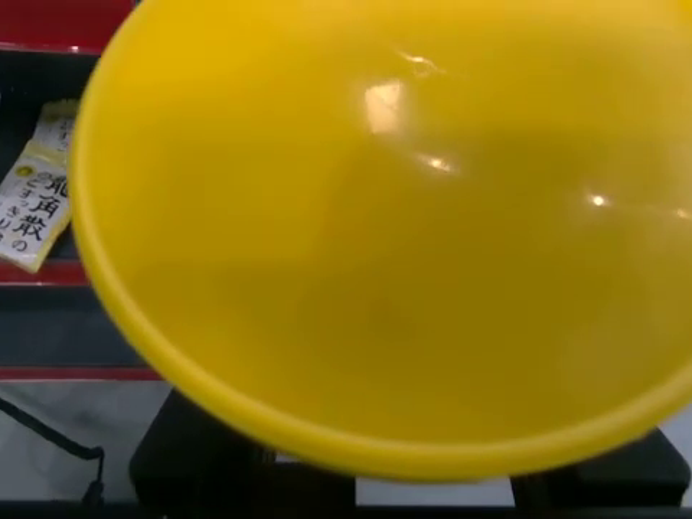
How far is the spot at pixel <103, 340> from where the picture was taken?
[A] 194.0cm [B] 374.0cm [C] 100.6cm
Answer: C
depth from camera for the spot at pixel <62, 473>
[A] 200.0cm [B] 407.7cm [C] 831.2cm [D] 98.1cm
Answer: D
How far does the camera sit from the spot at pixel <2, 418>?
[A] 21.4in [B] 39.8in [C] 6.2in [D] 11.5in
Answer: B
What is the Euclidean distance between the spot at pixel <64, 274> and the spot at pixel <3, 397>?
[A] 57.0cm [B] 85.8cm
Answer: A
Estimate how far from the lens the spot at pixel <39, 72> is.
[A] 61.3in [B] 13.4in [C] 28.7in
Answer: C
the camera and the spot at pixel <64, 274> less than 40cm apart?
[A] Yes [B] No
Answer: B
